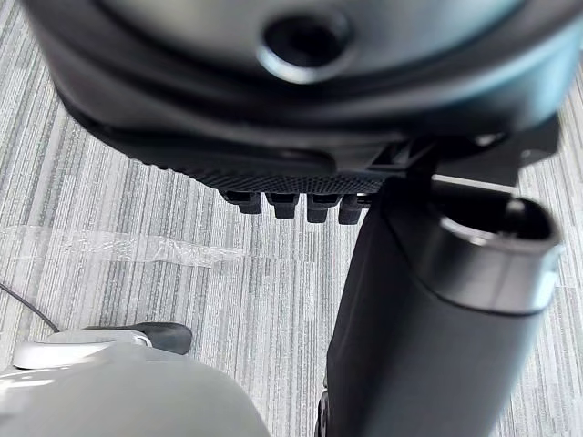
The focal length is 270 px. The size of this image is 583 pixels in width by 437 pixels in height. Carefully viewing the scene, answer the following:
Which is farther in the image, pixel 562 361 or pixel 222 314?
pixel 562 361

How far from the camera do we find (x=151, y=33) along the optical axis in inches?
1.60

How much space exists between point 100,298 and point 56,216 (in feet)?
0.613

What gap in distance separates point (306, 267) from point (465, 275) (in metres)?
0.639

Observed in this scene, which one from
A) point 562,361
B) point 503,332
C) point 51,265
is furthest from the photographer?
point 562,361

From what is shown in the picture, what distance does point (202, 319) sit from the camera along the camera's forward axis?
1.901 ft

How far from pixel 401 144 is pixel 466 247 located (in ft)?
0.076

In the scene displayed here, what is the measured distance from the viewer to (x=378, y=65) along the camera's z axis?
0.042 meters

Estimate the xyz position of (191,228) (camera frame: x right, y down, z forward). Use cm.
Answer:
(-24.7, -0.8, 60.4)

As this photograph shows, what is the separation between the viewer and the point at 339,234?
724mm

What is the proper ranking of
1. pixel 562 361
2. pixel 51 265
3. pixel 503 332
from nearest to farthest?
pixel 503 332 → pixel 51 265 → pixel 562 361

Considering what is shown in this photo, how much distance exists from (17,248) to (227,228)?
38.9 cm

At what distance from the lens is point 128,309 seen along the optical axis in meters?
0.548

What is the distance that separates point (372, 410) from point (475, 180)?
47 millimetres

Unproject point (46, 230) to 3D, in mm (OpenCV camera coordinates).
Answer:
(-504, -3, 531)

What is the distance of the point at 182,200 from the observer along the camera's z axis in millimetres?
608

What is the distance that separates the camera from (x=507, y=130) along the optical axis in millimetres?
47

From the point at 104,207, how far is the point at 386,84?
0.676 meters

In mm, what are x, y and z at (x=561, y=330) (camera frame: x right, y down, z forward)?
(738, 281, 763)

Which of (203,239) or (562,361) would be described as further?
(562,361)

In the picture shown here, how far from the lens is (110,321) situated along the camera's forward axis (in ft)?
1.765

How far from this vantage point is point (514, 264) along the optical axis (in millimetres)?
37

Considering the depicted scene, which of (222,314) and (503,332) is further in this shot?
(222,314)
